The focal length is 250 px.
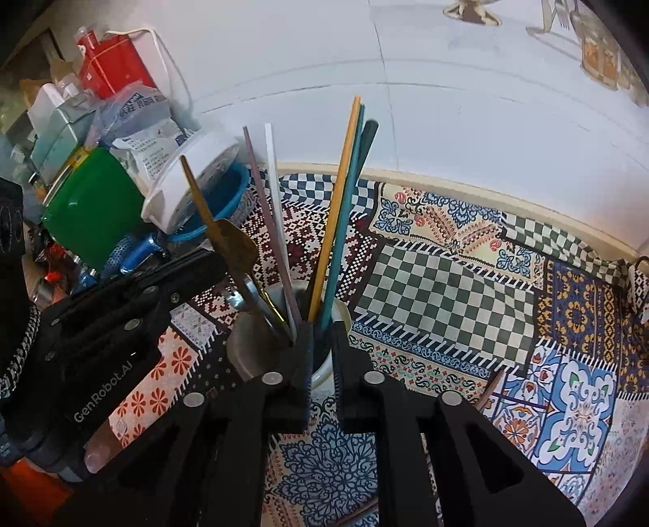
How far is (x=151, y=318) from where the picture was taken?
0.082 meters

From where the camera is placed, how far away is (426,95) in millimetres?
200

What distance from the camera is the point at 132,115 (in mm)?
239

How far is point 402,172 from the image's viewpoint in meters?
0.307

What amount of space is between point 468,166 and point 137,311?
336 millimetres

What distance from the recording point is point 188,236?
1.107 ft

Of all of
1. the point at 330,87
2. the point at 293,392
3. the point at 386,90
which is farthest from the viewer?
the point at 330,87

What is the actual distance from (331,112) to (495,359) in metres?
0.342

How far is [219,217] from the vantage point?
1.120ft

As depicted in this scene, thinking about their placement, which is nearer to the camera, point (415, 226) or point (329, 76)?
point (329, 76)

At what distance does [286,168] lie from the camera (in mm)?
387

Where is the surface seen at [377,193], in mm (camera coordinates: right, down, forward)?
(81, -100, 323)

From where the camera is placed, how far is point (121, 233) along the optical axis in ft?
1.129

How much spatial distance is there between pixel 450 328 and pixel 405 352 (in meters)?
0.054

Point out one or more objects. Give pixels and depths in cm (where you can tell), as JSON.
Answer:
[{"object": "red carton", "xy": [114, 69]}, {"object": "green tub", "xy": [85, 211]}, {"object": "worktop", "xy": [446, 292], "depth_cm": 24.5}]

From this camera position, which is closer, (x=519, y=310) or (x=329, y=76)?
(x=519, y=310)

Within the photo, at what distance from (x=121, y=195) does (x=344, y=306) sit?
1.352 feet

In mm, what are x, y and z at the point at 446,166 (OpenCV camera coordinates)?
(161, -127, 265)
